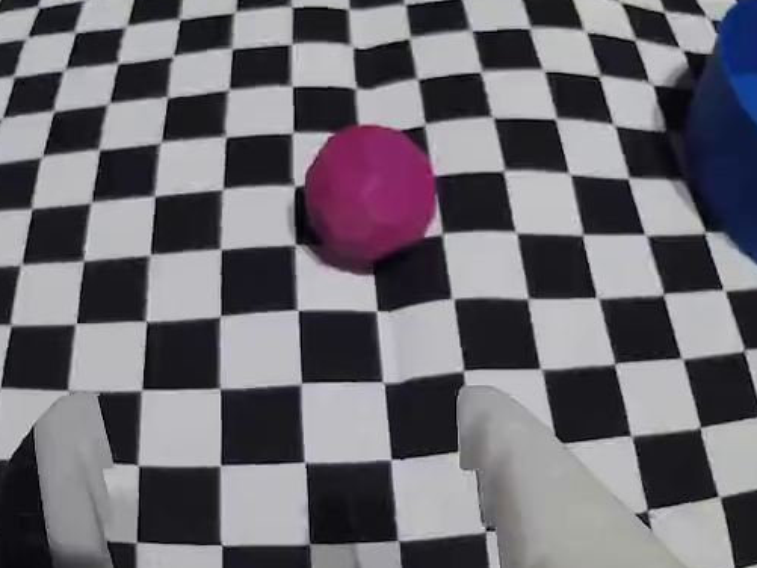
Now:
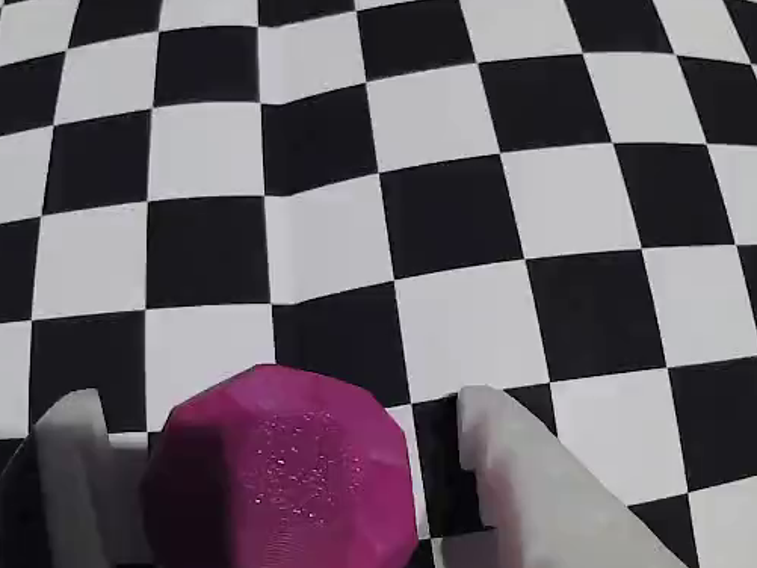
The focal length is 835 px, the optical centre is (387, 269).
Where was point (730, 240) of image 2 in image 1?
[609, 124]
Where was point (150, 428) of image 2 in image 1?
[293, 186]
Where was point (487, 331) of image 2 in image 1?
[471, 149]
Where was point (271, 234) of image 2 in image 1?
[359, 107]
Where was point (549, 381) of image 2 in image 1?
[503, 172]
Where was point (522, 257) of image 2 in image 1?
[490, 119]
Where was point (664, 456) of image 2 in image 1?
[565, 215]
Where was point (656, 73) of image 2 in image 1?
[573, 41]
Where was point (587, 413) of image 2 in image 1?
[522, 188]
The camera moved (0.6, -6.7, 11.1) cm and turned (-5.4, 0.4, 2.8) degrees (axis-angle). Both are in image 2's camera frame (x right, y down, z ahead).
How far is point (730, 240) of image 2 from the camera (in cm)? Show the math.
Same point in image 1: (609, 124)
Lens distortion: too large to triangulate
Depth by eye ~ 13.3 cm
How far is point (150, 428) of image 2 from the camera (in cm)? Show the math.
Same point in image 1: (293, 186)
Lens distortion: too large to triangulate
Depth by eye ~ 11.7 cm
